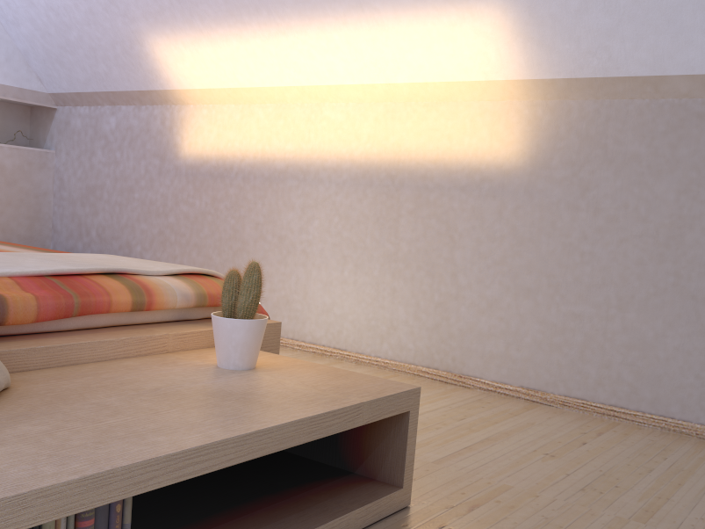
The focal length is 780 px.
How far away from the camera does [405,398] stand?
1859 millimetres

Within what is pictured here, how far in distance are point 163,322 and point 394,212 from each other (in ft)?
5.25

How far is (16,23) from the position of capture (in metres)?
4.68

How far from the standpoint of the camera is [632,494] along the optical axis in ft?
7.06

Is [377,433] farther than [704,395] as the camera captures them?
No

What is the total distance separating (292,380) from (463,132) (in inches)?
73.1

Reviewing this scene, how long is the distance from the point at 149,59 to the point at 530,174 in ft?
7.38

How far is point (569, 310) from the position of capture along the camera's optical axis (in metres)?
3.13

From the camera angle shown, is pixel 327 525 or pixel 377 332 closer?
pixel 327 525

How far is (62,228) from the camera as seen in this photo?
510 cm

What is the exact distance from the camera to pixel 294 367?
6.65 feet

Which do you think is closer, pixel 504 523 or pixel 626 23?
pixel 504 523

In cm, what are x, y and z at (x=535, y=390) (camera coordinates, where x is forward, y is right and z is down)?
(320, 76, 52)

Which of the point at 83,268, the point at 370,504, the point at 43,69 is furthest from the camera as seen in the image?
the point at 43,69

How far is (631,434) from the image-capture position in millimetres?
2796

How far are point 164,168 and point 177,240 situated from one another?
43 centimetres

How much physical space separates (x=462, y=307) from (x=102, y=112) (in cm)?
272

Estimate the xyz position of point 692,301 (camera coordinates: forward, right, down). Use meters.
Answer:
(2.85, 1.26, 0.14)

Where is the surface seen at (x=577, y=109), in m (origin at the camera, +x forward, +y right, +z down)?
(3.11, 0.90, -0.62)

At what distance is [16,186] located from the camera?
4.94 metres

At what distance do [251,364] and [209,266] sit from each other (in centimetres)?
244

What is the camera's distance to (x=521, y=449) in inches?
98.6

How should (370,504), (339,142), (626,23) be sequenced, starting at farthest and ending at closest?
1. (339,142)
2. (626,23)
3. (370,504)
